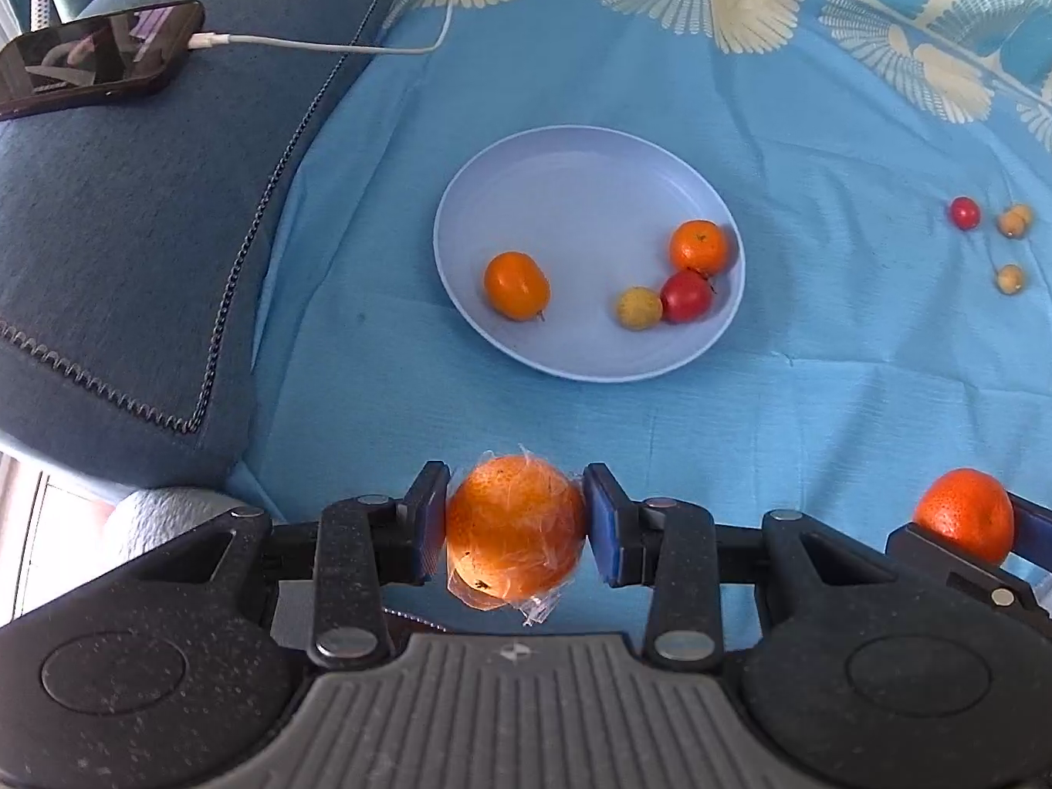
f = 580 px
Which is more compact in actual size, the red tomato located at (688, 292) or the fruit plate located at (593, 202)?
red tomato
To bring the black phone to the fruit plate located at (593, 202), should the robot move it toward the left or the right side of the image?
right
Depth from the camera, the black phone as reference: is the fruit plate located at (593, 202) farther or closer?
farther
What horizontal direction, left or right, takes the small yellow fruit located at (641, 310) to the black phone in this picture?
left
Horizontal direction for moving the red tomato located at (688, 292) to the black phone? (left/right)
left
